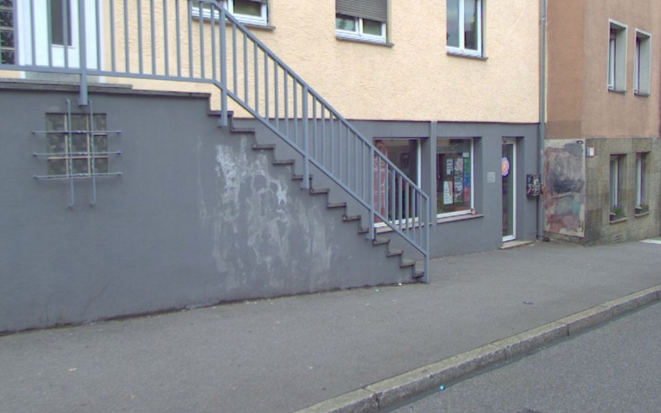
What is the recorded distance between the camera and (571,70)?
578 inches

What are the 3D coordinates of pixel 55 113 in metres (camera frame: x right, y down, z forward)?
(-2.40, -0.78, 5.18)

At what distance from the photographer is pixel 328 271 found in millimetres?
7683

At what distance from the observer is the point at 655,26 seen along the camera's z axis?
55.5 feet

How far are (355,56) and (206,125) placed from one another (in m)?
3.97

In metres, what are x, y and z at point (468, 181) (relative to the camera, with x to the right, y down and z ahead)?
(2.71, -0.48, 12.64)

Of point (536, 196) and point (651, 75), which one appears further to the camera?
point (651, 75)

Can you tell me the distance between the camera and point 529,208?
13835mm

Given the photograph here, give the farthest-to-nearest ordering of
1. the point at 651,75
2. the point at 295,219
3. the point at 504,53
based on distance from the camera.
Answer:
the point at 651,75, the point at 504,53, the point at 295,219

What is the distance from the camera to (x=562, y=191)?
46.3 ft

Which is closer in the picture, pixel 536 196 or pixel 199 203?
pixel 199 203

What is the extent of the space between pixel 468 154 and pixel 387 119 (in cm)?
306

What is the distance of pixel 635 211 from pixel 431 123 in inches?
305

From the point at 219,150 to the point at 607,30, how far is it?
11.3 meters

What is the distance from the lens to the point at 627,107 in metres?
15.6

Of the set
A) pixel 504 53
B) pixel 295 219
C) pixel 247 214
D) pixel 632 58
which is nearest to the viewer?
pixel 247 214

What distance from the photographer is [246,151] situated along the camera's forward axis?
664cm

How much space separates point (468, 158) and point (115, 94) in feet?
27.7

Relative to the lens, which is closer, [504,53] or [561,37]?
[504,53]

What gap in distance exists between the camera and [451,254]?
1152 cm

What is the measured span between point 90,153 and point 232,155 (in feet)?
5.24

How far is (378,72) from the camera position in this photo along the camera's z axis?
1006cm

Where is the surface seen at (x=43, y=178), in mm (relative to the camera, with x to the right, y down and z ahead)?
(-2478, -231, 5131)
